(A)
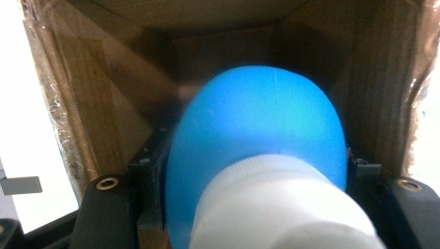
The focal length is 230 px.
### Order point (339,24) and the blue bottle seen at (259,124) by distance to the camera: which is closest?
blue bottle seen at (259,124)

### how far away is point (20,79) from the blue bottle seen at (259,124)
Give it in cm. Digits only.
28.3

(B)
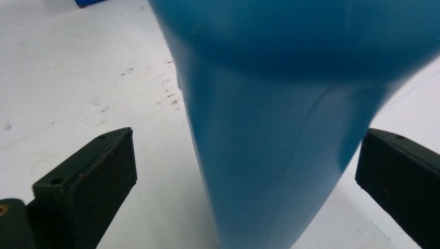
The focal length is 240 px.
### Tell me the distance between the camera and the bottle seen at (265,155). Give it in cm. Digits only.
4.6

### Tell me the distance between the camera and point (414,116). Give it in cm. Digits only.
21.1

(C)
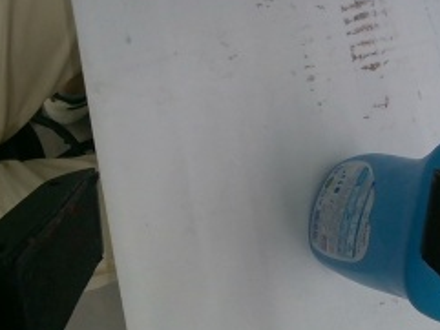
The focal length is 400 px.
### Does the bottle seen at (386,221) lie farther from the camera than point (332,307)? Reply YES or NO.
NO.

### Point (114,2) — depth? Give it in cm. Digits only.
33.0

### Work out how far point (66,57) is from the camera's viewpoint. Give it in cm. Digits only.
48.0

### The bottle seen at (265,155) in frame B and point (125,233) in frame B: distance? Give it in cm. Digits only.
15.2

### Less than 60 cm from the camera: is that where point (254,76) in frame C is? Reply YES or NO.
YES.

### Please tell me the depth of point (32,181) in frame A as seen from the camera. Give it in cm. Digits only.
26.3

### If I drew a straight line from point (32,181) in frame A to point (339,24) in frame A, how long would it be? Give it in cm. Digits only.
33.8

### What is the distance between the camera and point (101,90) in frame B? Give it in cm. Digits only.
24.7

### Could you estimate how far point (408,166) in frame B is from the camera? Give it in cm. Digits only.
6.9

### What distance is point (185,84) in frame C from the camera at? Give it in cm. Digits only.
32.8

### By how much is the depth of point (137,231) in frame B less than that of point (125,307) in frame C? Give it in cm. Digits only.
15.2

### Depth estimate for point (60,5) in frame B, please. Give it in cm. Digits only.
37.0

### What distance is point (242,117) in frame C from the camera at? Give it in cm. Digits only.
32.8

